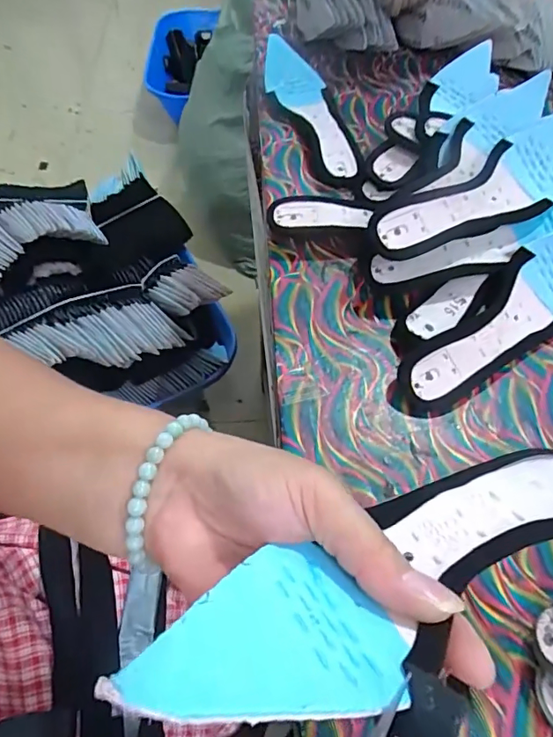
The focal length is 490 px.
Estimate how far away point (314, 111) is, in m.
0.541
